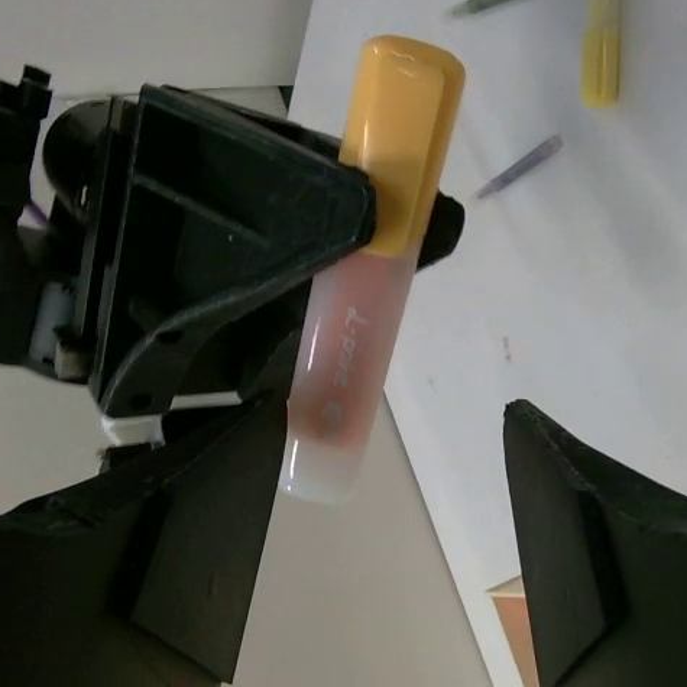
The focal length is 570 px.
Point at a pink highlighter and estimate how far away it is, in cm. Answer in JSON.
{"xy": [408, 80], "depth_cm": 11.9}
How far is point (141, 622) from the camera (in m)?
0.075
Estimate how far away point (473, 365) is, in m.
0.587
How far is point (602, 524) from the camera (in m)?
0.074
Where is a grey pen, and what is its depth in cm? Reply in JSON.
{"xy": [550, 148], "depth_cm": 42.6}
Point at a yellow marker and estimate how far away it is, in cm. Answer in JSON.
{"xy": [600, 42], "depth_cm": 36.5}
